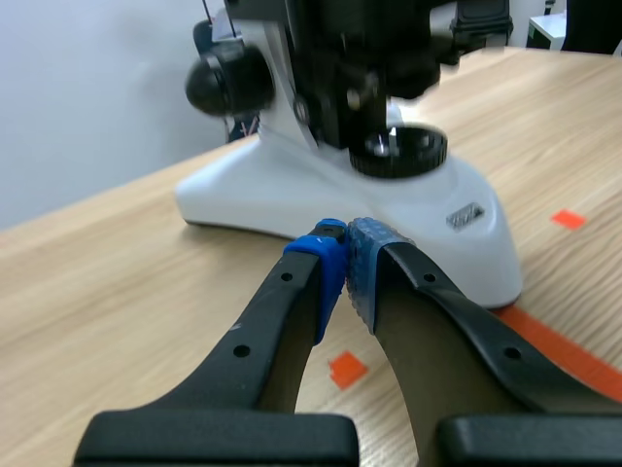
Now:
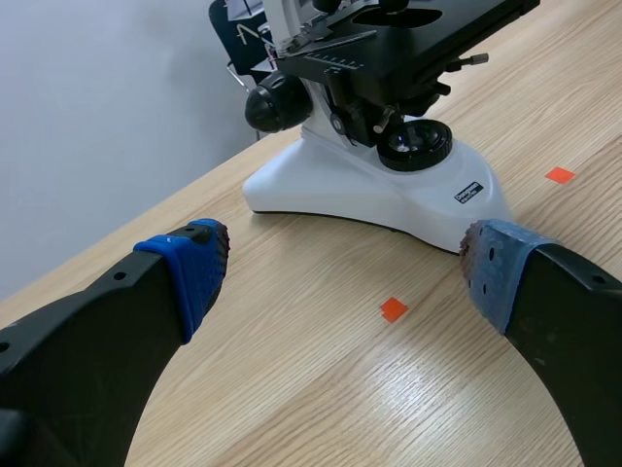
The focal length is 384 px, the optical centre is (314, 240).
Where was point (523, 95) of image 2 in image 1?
[518, 134]
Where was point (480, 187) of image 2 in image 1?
[480, 211]
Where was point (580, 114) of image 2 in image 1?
[584, 158]
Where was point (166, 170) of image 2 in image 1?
[120, 185]
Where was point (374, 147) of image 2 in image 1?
[345, 150]
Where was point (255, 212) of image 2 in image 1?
[187, 222]
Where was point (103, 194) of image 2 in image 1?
[39, 199]
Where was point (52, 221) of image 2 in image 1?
out of view
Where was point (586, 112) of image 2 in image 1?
[591, 157]
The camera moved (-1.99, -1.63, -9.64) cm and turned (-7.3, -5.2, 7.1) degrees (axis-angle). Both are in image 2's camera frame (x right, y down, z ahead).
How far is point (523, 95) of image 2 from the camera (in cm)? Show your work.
In image 1: (518, 134)
Lens distortion: small
Without the rotation = (518, 134) rotated by (7.3, 5.2, -7.1) degrees = (557, 42)
Parallax in y = 42 - 95 = -53 px
Pixels from centre = 42 - 240 = -198 px
Depth = (focal length · move down - pixels from centre · move ahead) / parallax = (384 · (-1.63) - (-198) · (-9.64)) / (-53) = (-625.92 - 1908.72) / (-53) = -2534.64 / (-53) = 47.8 cm
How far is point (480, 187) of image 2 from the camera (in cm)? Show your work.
In image 1: (480, 211)
Lens distortion: small
Without the rotation = (480, 211) rotated by (7.3, 5.2, -7.1) degrees = (519, 135)
Parallax in y = 135 - 187 = -52 px
Pixels from centre = 135 - 240 = -105 px
Depth = (focal length · move down - pixels from centre · move ahead) / parallax = (384 · (-1.63) - (-105) · (-9.64)) / (-52) = (-625.92 - 1012.2) / (-52) = -1638.12 / (-52) = 31.5 cm
